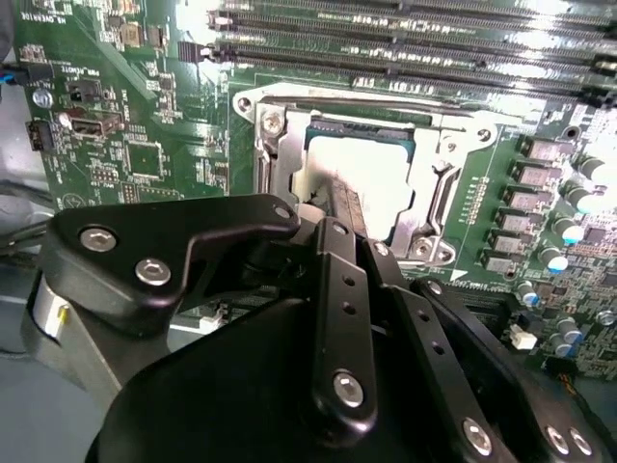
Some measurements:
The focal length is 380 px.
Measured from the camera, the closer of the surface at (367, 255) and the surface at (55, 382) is the surface at (367, 255).
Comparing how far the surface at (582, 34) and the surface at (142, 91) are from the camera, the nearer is the surface at (582, 34).
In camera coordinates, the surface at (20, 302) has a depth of twenty-one centimetres.
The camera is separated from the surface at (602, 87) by thirteen centimetres.
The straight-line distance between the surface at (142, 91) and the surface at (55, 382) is fourteen centimetres.
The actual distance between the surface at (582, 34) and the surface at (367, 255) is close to ten centimetres.
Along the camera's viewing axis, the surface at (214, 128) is sixteen centimetres out.
